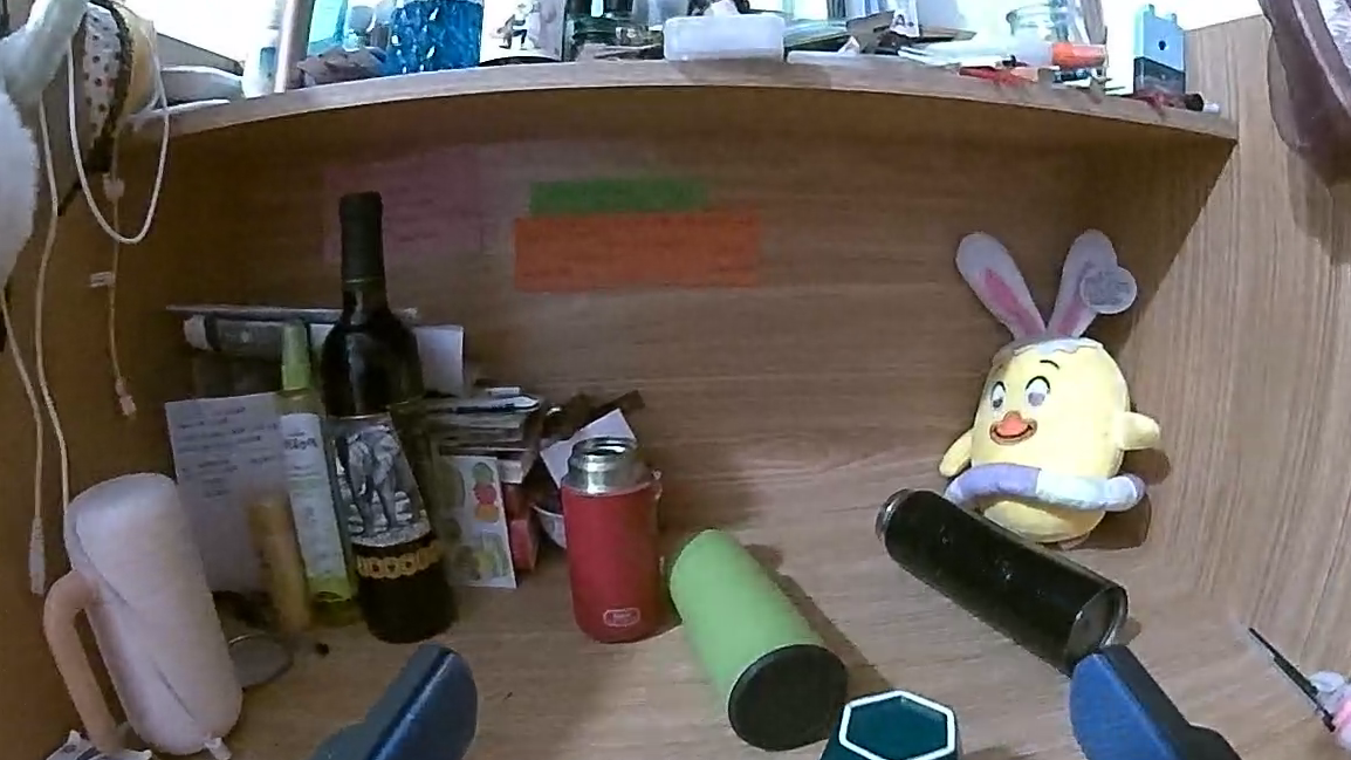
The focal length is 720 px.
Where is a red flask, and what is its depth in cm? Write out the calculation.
Location: (609, 559)
Opposite edges: (565, 543), (658, 534)
Apparent size = sqrt((658 - 565)^2 + (543 - 534)^2) = 93 px
Physical size: about 6.0 cm
Distance = focal length * physical size / apparent size = 720 * 6.0 / 93 = 46.5 cm
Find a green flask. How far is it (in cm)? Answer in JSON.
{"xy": [759, 652], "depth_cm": 34.8}
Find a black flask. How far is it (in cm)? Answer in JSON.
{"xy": [999, 588], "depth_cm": 44.7}
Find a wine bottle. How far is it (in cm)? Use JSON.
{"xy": [381, 465], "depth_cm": 39.8}
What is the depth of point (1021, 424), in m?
0.57
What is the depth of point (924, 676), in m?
0.42
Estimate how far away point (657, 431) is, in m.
0.63
